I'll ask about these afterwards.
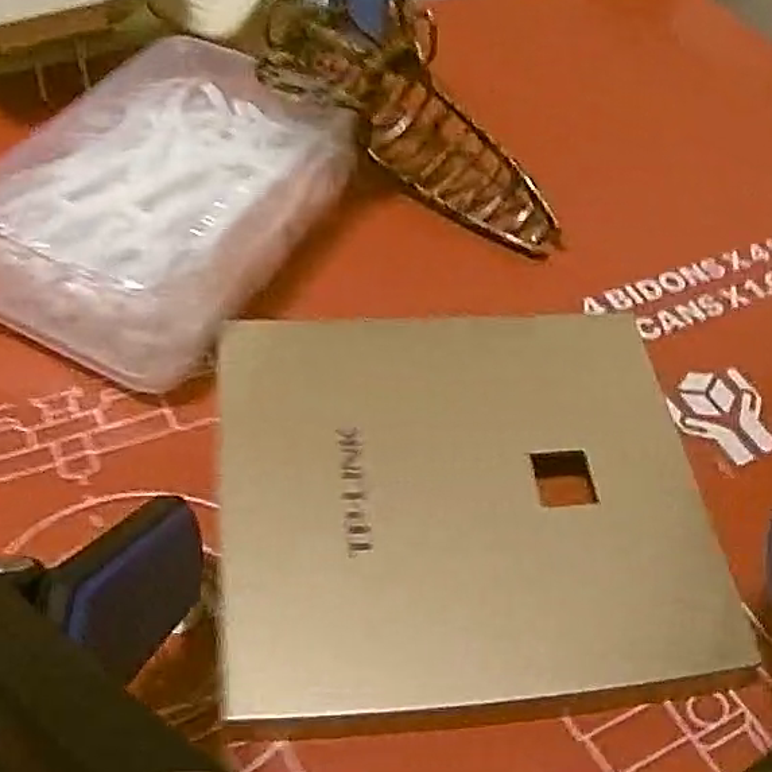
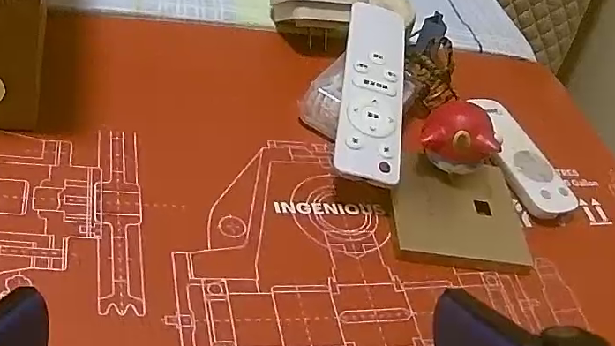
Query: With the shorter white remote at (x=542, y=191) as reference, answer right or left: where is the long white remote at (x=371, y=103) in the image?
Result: left
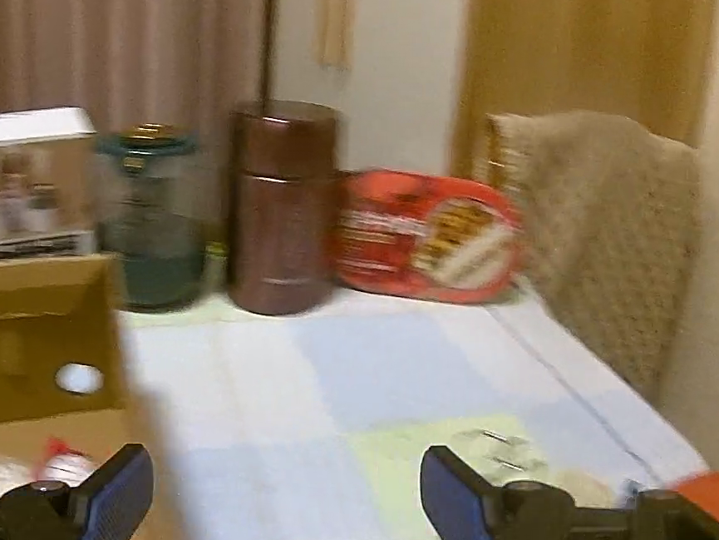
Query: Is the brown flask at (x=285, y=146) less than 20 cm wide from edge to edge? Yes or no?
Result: yes
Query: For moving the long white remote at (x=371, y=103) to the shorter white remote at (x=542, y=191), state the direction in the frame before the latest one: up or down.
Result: down
